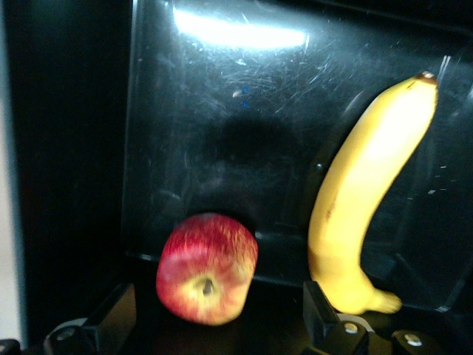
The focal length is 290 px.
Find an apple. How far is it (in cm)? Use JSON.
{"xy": [208, 268], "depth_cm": 17.9}
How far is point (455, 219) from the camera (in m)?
0.228
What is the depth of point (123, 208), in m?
0.237
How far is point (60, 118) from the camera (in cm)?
14.4
